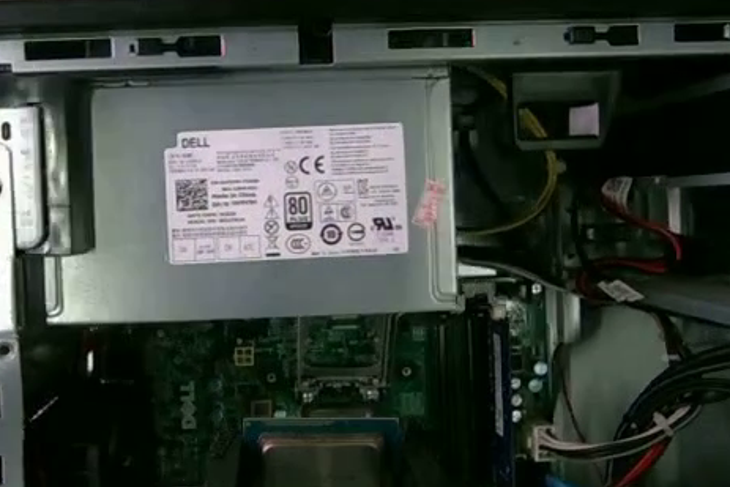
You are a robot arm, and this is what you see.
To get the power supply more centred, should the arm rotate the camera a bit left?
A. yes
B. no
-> A
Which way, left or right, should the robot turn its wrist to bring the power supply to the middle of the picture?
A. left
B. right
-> A
